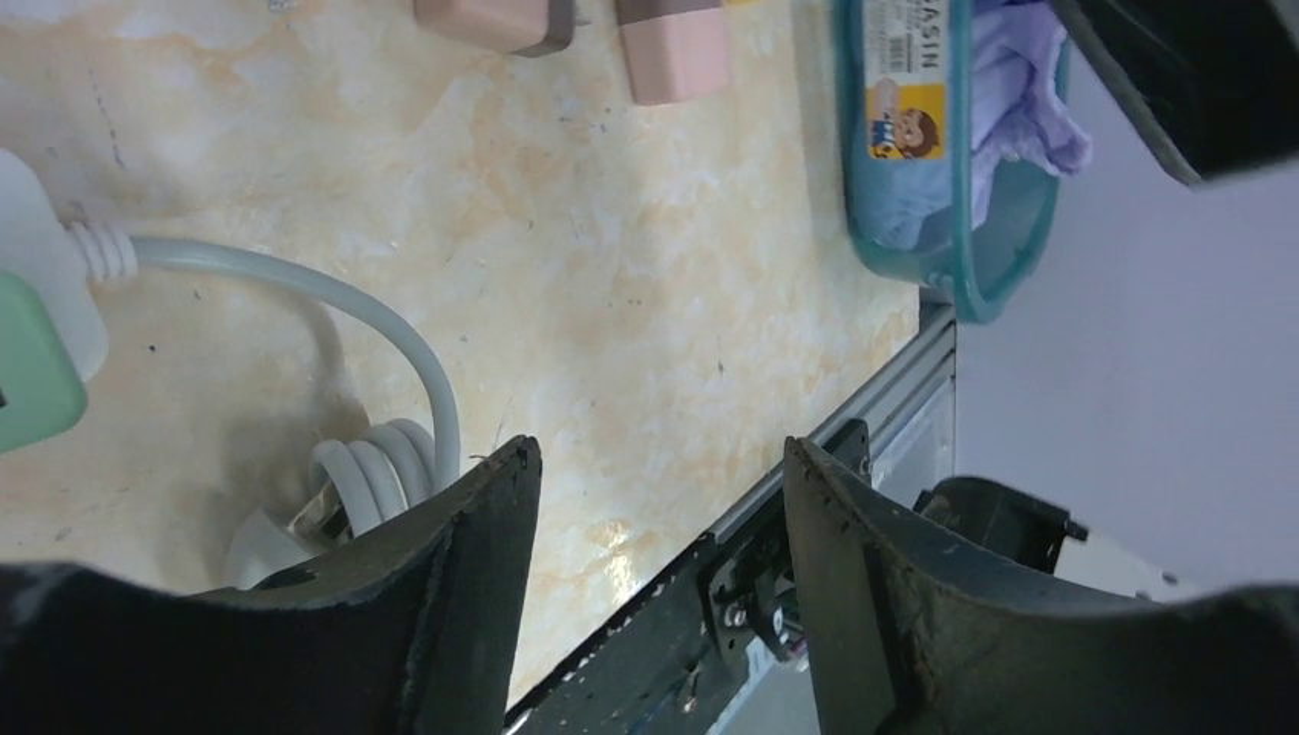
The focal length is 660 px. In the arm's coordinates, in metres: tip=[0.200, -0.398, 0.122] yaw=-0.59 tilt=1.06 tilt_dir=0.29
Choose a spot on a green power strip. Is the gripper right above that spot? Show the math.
Green power strip: pixel (42, 391)
Spot straight below the gripper: (411, 395)
Offset right in the picture ≈ -0.099 m
Offset up in the picture ≈ 0.023 m
Picture right, in the arm's axes = (cos(yaw), sin(yaw)) = (cos(-0.59), sin(-0.59)) = (0.831, -0.556)
Picture up, in the arm's axes = (-sin(yaw), cos(yaw)) = (0.556, 0.831)
Move = offset right · picture right + offset up · picture up = -0.099 · (0.831, -0.556) + 0.023 · (0.556, 0.831) = (-0.069, 0.074) m
Goal = tip + move = (0.200, -0.398) + (-0.069, 0.074) = (0.131, -0.324) m
Length of the move = √((-0.069)² + 0.074²) = 0.101 m
Lined up (within 0.02 m)? 0.101 ≥ 0.02, so no
